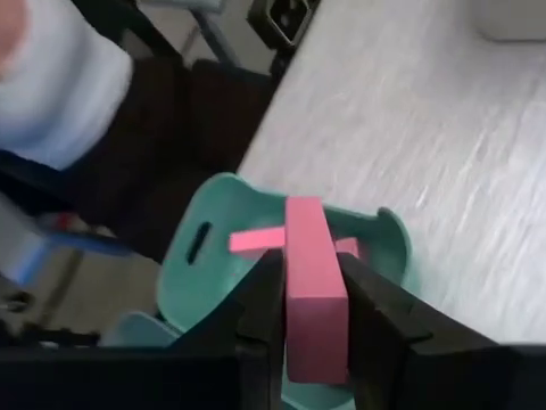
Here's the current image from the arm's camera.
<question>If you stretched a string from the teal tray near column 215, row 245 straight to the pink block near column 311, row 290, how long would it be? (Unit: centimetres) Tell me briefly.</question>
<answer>Looks like 20.6cm.</answer>
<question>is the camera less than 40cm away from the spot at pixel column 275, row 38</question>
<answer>Yes.</answer>
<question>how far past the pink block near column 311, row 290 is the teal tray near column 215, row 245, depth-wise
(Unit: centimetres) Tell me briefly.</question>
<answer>19.9cm.</answer>
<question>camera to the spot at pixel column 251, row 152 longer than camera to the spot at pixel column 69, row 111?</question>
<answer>No.</answer>
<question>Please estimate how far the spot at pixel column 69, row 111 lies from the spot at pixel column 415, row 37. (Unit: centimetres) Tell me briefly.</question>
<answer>Around 57.1cm.</answer>
